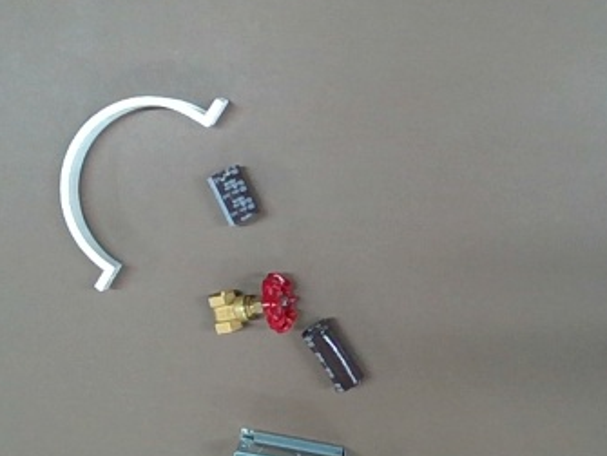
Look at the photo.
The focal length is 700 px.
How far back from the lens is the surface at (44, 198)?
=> I'd estimate 63.7 centimetres.
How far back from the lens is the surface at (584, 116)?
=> I'd estimate 60.4 centimetres.
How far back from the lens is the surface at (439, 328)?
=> I'd estimate 62.8 centimetres.
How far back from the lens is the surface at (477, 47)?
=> I'd estimate 60.4 centimetres.
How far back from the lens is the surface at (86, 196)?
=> I'd estimate 63.5 centimetres.
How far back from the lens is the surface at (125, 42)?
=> I'd estimate 62.0 centimetres.
